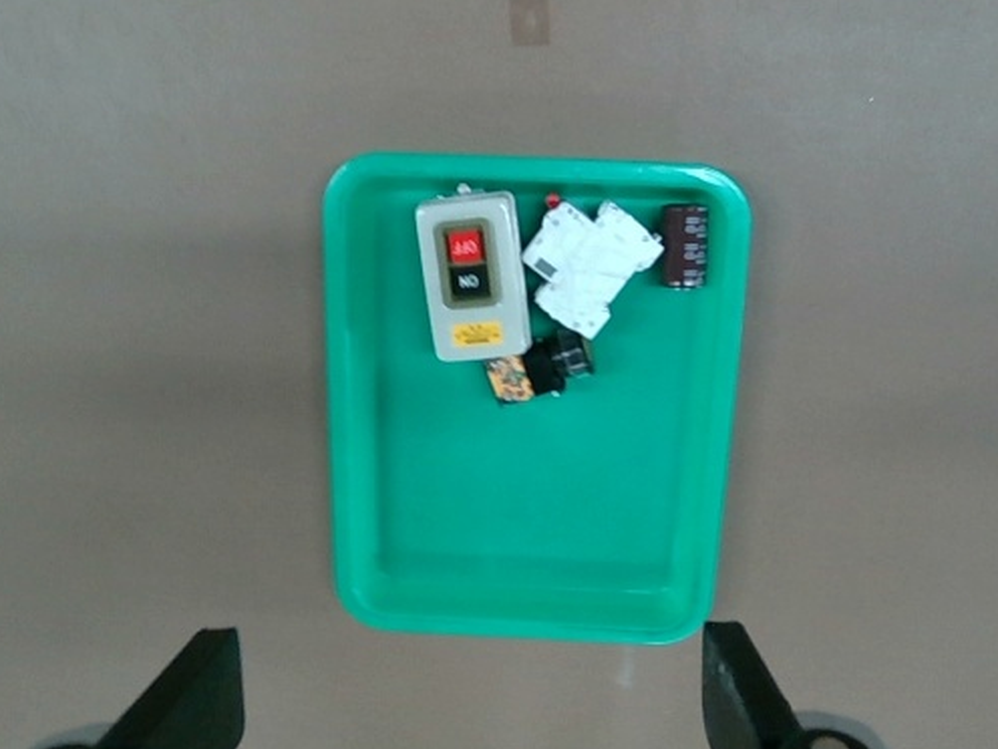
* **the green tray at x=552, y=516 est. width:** 26.4 cm
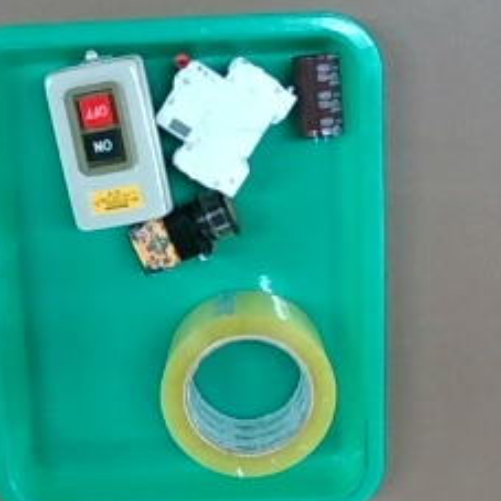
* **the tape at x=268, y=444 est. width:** 10.8 cm
